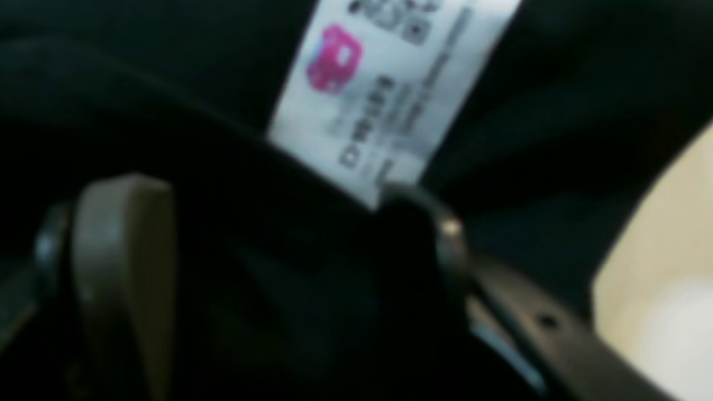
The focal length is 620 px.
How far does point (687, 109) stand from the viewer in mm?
115

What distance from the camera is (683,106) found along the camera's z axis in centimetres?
11.5

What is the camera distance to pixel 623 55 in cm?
11.3

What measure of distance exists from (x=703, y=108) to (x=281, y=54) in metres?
0.073

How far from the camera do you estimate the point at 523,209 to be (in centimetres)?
11.7

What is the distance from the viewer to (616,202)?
0.394ft

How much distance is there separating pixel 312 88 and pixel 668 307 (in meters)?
0.085

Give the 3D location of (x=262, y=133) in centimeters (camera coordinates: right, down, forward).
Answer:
(-1.7, -1.2, 10.9)

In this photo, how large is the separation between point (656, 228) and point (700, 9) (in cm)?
4.6

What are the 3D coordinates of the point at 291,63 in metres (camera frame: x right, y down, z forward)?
(-0.012, -0.023, 0.109)

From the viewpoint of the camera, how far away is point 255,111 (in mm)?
109

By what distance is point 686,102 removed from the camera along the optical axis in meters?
0.115

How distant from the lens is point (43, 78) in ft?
0.330

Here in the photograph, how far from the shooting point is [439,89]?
0.358 feet

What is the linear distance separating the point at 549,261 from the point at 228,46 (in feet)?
0.223

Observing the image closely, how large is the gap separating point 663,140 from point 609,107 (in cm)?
1.2

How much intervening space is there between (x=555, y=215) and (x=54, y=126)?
90 mm

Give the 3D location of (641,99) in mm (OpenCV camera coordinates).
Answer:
(47, -16, 114)
